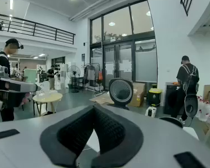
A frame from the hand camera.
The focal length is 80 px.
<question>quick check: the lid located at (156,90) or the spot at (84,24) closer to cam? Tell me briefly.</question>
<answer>The lid located at (156,90), it seems.</answer>
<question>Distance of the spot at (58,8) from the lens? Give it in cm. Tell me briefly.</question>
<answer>314cm from the camera.</answer>
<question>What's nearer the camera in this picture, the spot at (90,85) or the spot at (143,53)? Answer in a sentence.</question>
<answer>The spot at (143,53) is nearer.</answer>
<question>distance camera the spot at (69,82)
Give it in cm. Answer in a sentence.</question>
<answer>It's 488cm away.</answer>
